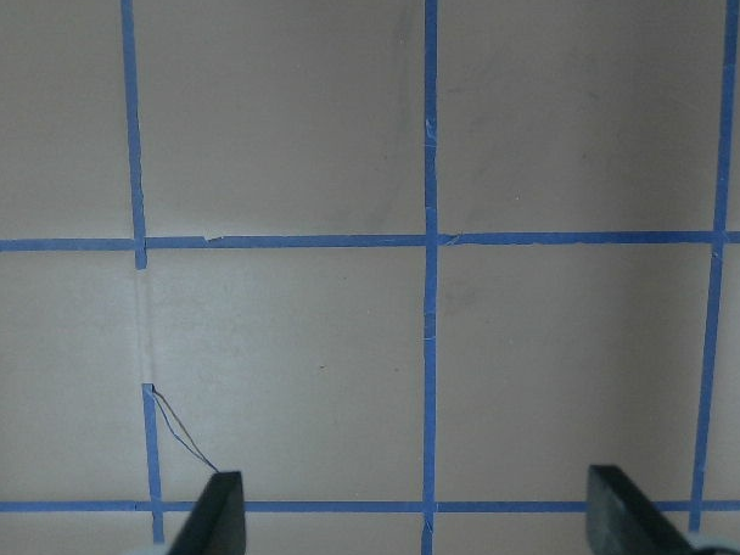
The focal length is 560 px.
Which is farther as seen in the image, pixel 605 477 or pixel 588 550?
pixel 588 550

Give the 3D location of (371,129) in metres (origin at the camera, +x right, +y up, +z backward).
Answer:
(0.001, 0.121, -0.460)

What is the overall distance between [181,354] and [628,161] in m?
0.411

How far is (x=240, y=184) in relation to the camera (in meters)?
0.470

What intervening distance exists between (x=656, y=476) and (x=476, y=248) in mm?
262

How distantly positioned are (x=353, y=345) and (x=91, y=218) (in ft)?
0.809

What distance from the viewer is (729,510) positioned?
1.644 feet

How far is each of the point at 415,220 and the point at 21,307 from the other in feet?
1.147

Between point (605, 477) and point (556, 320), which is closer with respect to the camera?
point (605, 477)

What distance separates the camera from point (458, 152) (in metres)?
0.461

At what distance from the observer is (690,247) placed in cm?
46.7

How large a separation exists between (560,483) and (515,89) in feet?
1.129

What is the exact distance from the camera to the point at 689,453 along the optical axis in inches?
19.46

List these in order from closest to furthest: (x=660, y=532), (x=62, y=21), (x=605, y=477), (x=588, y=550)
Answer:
(x=660, y=532) < (x=605, y=477) < (x=62, y=21) < (x=588, y=550)

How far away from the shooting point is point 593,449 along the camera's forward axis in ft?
1.627

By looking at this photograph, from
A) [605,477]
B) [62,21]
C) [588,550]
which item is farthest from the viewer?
[588,550]

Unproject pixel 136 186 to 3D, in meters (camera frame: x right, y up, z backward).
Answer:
(-0.195, 0.076, -0.472)

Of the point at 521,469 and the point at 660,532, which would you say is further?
the point at 521,469

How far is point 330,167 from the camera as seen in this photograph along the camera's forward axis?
1.528ft

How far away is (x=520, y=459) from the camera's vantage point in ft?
1.638

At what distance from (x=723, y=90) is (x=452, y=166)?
0.740 ft

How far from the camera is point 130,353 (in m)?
0.494

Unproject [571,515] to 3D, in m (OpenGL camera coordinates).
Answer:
(0.181, -0.215, -0.506)
